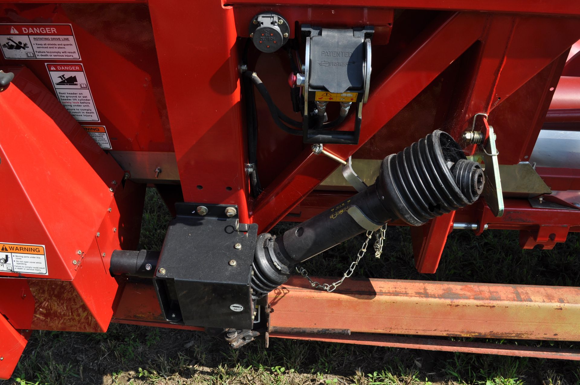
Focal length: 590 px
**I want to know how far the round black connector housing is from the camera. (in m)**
roughly 1.15 meters

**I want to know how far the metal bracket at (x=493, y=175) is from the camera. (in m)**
roughly 1.31 meters

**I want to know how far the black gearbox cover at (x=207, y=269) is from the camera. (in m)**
roughly 1.31 meters

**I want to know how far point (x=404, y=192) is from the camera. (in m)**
roughly 1.21 meters

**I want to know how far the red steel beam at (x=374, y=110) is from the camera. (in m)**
roughly 1.29 meters

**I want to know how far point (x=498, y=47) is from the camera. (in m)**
roughly 1.23 meters

